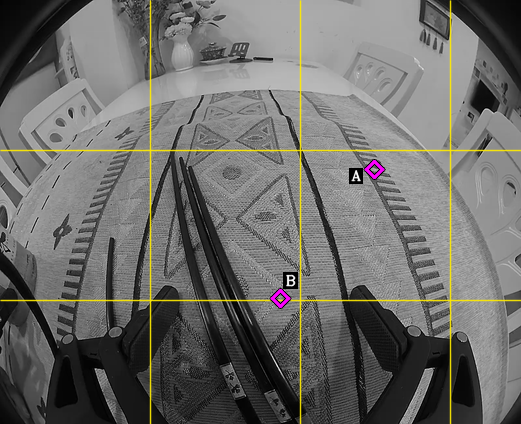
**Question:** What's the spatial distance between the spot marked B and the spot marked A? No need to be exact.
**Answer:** That's roughly 16cm.

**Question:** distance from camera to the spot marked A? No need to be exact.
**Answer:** I'd say 17cm.

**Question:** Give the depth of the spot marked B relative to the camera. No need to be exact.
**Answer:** Somewhere near 11cm.

